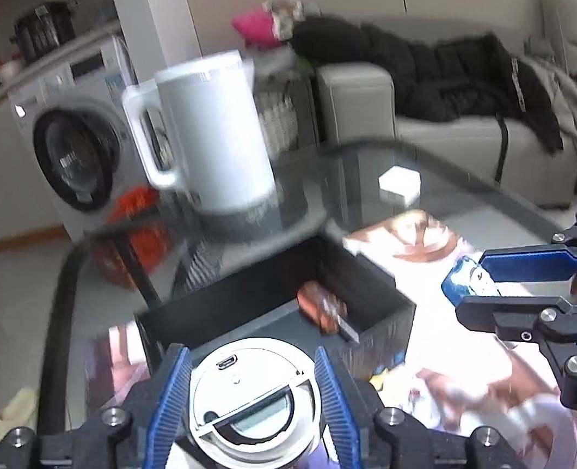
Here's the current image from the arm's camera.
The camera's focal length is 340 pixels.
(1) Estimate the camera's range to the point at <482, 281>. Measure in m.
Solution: Around 0.160 meters
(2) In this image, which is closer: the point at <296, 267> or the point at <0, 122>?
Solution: The point at <296, 267>
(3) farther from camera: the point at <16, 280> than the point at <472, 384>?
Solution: Yep
